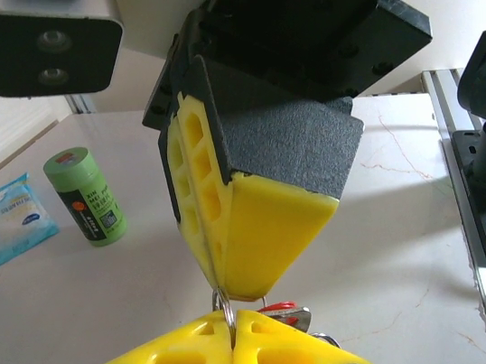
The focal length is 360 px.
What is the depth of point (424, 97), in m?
0.530
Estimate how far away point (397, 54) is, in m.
0.113
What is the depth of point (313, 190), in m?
0.098
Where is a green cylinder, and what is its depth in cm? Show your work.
Location: (84, 196)
Edge pixels: (61, 152), (113, 242)
Apparent span = √((113 - 61)² + (242 - 152)²) = 104 px
Actual span ≈ 11.5 cm
Depth = focal length × actual span / apparent span = 360 × 11.5 / 104 = 39.8 cm
